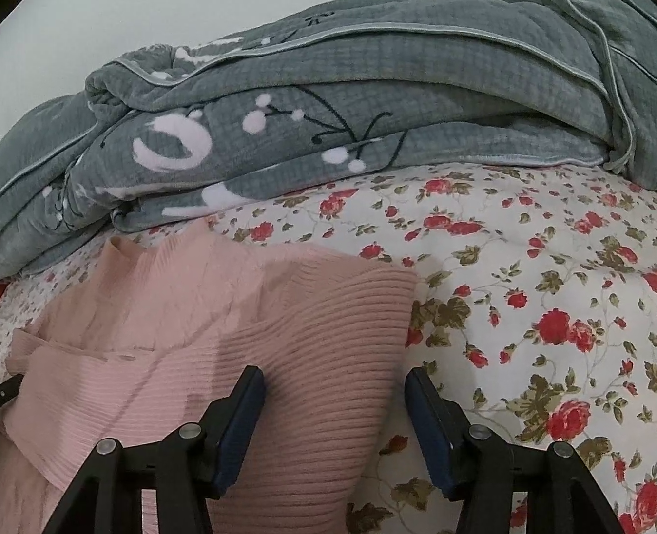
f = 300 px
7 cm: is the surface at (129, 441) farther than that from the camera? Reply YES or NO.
YES

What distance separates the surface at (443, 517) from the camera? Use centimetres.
Maybe 6.9 cm.

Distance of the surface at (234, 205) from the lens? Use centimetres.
Its depth is about 27.5 cm.

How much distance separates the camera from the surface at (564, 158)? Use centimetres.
Maybe 21.5 cm.

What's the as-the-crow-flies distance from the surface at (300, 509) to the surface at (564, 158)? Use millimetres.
About 337 mm apart.

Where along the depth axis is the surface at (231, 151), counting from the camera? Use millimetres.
Somewhere near 256 mm.

